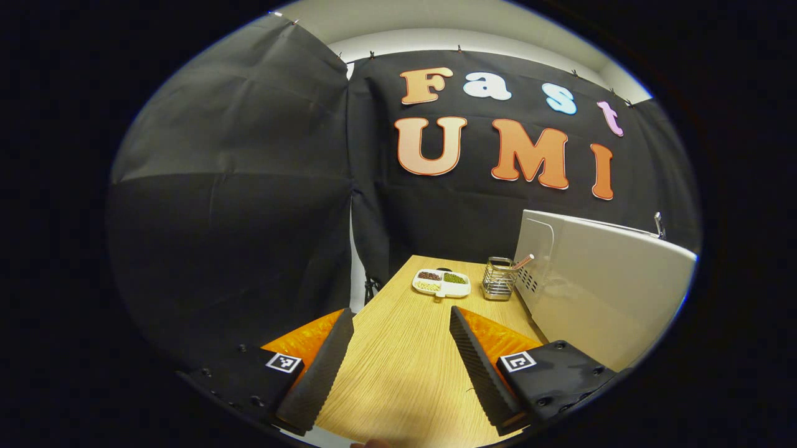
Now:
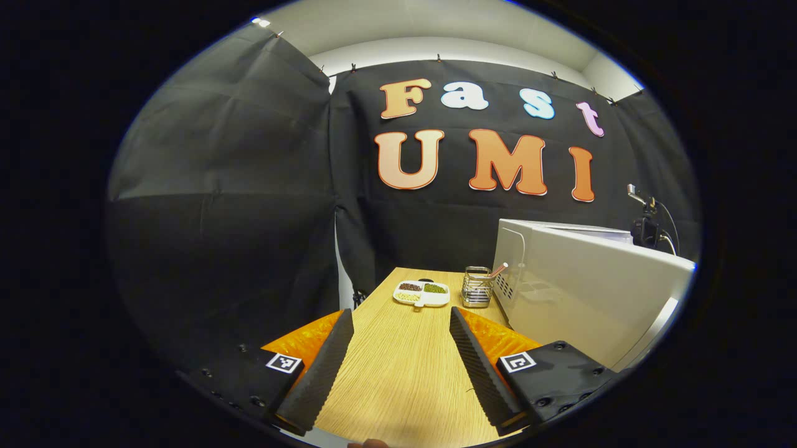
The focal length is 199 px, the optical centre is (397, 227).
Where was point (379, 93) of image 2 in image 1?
[399, 80]
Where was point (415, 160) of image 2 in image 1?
[436, 146]
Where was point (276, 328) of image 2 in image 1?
[285, 315]
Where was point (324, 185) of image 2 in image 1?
[341, 169]
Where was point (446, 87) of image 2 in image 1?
[468, 76]
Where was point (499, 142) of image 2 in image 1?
[523, 133]
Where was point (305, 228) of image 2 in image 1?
[320, 212]
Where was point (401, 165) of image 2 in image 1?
[421, 151]
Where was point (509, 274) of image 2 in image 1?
[533, 267]
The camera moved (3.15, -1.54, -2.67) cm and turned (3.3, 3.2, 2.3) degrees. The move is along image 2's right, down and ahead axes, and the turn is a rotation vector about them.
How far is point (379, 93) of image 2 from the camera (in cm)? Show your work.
Match in image 1: (399, 80)
Lens distortion: too large to triangulate
Depth by eye ≈ 86.9 cm
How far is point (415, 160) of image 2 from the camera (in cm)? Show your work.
Match in image 1: (436, 146)
Lens distortion: too large to triangulate
Depth by eye ≈ 85.2 cm
